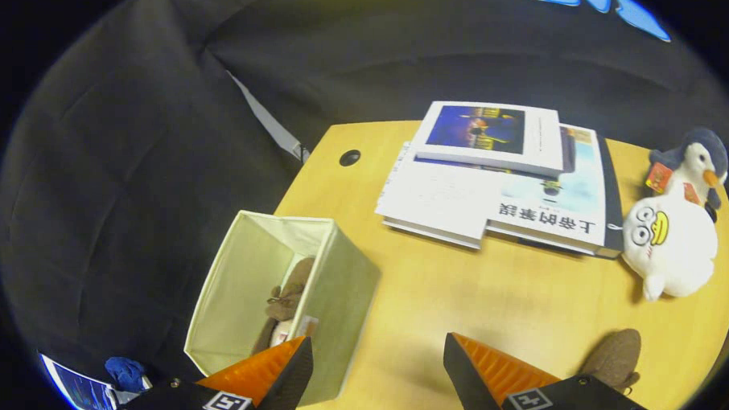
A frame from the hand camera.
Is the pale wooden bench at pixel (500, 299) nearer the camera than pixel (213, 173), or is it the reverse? The pale wooden bench at pixel (500, 299).
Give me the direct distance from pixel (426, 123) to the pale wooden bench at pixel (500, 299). Approx. 36.0 centimetres.
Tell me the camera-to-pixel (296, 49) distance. Approx. 58.1 centimetres.
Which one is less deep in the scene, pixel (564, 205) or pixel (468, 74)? Pixel (564, 205).
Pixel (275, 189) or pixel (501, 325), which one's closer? Pixel (501, 325).
